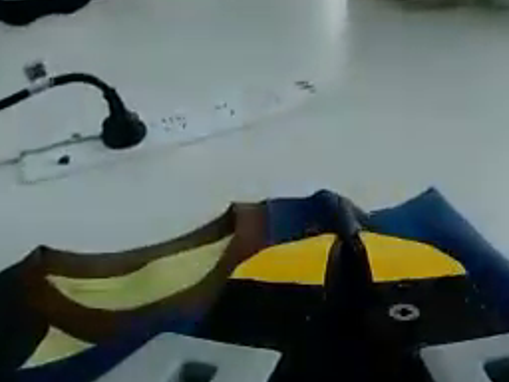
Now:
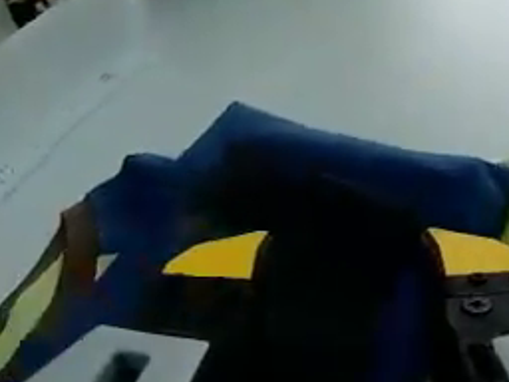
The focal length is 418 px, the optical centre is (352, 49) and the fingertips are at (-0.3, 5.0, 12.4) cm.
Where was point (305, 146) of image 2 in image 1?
[476, 253]
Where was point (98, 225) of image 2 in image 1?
[270, 234]
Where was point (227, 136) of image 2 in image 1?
[420, 222]
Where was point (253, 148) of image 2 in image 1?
[442, 243]
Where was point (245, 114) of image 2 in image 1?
[439, 206]
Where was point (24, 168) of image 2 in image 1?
[199, 130]
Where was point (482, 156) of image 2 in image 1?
out of view
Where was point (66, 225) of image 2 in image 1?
[235, 219]
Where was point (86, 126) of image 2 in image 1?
[275, 125]
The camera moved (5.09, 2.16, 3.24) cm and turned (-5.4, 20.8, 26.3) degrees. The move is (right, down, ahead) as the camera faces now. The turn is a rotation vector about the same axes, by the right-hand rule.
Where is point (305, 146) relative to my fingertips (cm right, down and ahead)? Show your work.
Same point in image 1: (476, 253)
Lens distortion: too large to triangulate
Depth ≈ 17.0 cm
Right of the camera = (x - centre x) × depth / focal length = (305 - 352) × 17.0 / 418 = -1.9 cm
Down from the camera = (y - centre y) × depth / focal length = (146 - 49) × 17.0 / 418 = 3.9 cm
From the fingertips = (right, down, depth) - fingertips = (-1.9, 3.9, 17.0) - (-0.3, 5.0, 12.4) = (-1.6, -1.1, 4.6) cm
Between the fingers? no
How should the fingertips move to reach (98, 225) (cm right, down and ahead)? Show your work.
Same point in image 1: (270, 234)
Lens distortion: too large to triangulate
Depth ≈ 15.8 cm
Right of the camera ≈ -12.0 cm
Down from the camera ≈ 8.4 cm
From the fingertips = (right, down, depth) - fingertips = (-12.0, 8.4, 15.8) - (-0.3, 5.0, 12.4) = (-11.7, 3.4, 3.4) cm
Between the fingers? no
